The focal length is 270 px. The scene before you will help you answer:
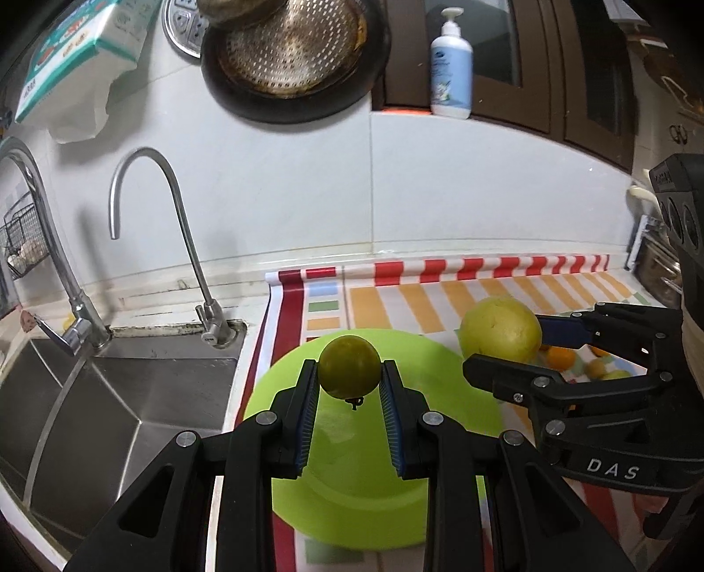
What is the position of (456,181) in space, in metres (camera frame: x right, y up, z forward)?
(0.154, 0.168, 0.338)

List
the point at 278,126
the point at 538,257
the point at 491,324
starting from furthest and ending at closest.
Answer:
the point at 538,257
the point at 278,126
the point at 491,324

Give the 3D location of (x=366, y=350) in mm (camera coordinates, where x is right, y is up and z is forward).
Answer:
(7, -21, 113)

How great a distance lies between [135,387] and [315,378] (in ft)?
1.080

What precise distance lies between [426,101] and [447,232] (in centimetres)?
21.3

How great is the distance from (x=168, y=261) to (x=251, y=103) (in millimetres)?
276

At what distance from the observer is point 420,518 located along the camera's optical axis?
0.443ft

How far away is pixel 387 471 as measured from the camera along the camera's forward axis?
0.177 meters

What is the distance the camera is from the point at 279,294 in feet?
1.291

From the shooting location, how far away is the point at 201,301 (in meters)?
0.388

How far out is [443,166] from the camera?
0.325 meters

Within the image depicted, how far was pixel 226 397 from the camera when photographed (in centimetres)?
26.6

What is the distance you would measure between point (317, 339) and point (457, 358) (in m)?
0.147

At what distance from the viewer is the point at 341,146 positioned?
11.91 inches

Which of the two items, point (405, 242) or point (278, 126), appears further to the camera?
point (405, 242)

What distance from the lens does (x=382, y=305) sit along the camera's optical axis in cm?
36.2

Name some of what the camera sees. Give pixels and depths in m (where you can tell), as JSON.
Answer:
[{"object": "larger faucet", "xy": [57, 263]}, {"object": "pump bottle", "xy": [451, 66]}, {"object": "lime-green plate", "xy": [439, 373], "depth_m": 0.246}, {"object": "steel sink", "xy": [109, 418]}, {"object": "slim gooseneck tap", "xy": [190, 246], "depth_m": 0.260}, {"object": "tissue pack", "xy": [70, 57]}]

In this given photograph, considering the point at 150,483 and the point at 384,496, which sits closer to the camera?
the point at 150,483
